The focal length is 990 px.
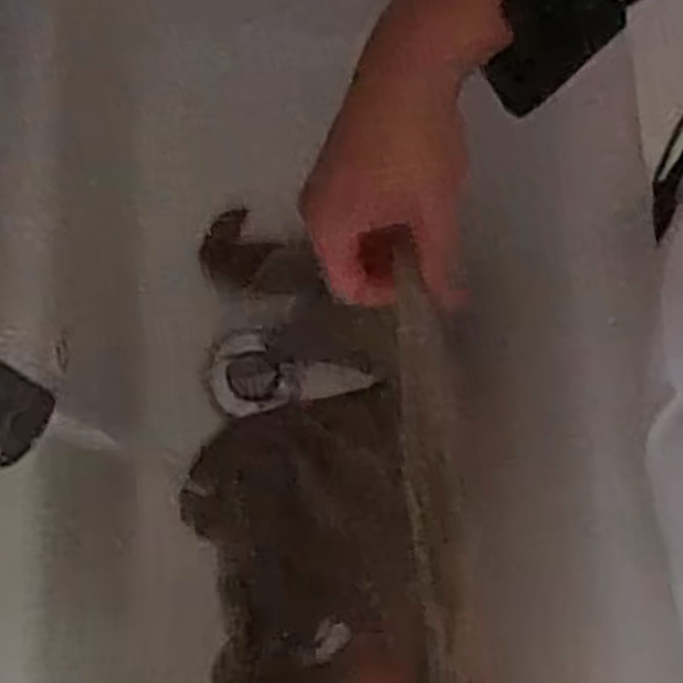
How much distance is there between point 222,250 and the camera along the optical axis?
2.224 feet

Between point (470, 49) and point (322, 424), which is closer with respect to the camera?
point (470, 49)

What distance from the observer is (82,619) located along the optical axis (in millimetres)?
593

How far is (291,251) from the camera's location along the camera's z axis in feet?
2.252

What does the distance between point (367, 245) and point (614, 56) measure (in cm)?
15.5

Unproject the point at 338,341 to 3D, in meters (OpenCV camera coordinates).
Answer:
(-0.001, 0.000, 0.678)

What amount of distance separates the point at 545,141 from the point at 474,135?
0.133 feet

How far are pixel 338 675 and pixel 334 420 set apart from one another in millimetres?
156

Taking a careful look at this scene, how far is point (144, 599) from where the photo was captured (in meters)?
0.603

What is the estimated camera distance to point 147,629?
23.51 inches

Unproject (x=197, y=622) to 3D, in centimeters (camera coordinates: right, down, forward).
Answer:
(-8.4, 16.6, 60.2)

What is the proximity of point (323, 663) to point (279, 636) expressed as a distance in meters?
0.031

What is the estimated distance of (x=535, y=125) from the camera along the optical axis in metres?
0.486

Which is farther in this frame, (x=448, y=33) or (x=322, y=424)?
(x=322, y=424)

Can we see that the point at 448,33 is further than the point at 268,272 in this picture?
No

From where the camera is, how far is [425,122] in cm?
46.4

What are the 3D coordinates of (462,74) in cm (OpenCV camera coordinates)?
(5.7, -12.5, 45.8)

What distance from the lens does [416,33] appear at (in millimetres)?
442

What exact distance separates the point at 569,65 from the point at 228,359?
0.315m

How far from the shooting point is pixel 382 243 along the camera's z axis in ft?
1.565

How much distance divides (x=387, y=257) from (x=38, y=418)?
236 mm
